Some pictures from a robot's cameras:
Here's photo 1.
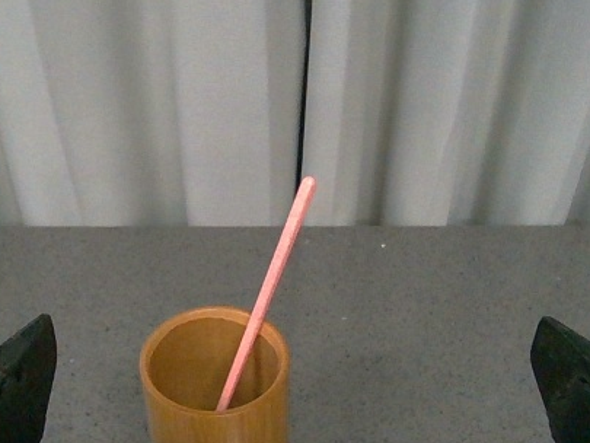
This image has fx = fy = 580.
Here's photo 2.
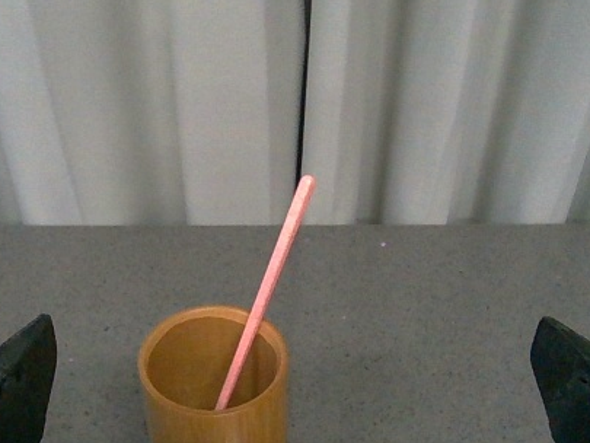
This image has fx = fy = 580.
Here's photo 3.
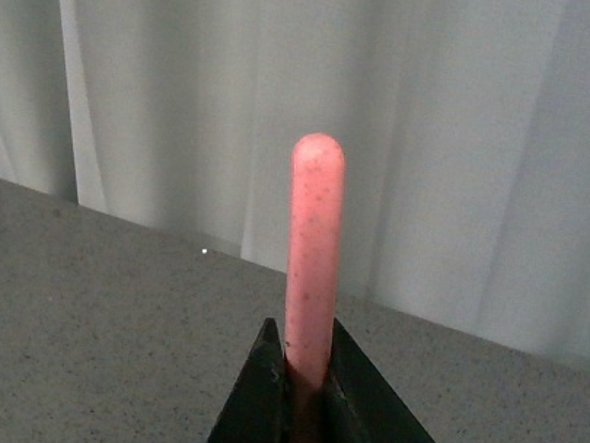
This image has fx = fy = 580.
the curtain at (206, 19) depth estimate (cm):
49.8
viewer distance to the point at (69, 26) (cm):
50.2
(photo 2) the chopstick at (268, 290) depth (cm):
32.3
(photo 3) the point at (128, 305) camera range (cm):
51.9
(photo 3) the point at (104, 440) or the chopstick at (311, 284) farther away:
point at (104, 440)
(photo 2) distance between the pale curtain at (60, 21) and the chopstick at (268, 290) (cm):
36.3
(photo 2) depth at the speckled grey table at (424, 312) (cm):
55.0
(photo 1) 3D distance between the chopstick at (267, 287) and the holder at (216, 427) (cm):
7.9
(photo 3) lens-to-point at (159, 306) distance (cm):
52.0
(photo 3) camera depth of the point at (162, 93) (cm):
53.6
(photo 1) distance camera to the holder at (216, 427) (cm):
28.4
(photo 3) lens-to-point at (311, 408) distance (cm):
8.6
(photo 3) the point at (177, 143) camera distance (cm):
56.8
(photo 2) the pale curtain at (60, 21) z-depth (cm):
51.9
